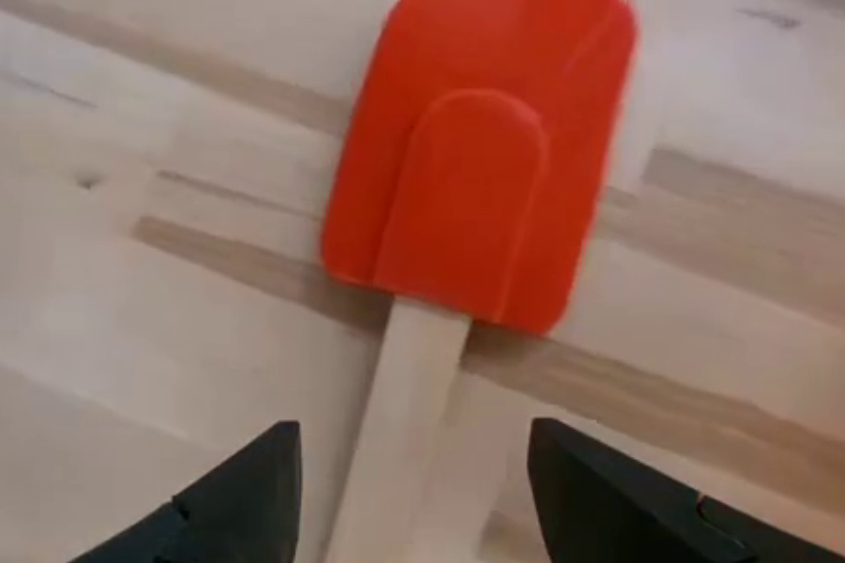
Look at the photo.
How far away along the pointing direction is the red-headed spatula at (x=478, y=159) from the gripper fingertips in metres? Tell me briefly.
Answer: I'd say 0.054 m.
Which way, up or down in its own camera frame, should the end effector shift to point directly at the red-headed spatula at (x=478, y=159)? Tell me briefly.
Answer: That's a move up.
How far left or right of the fingertips is the red-headed spatula at (x=478, y=159) in metres? Tell me briefly.
Answer: About 0.016 m to the right, I think.
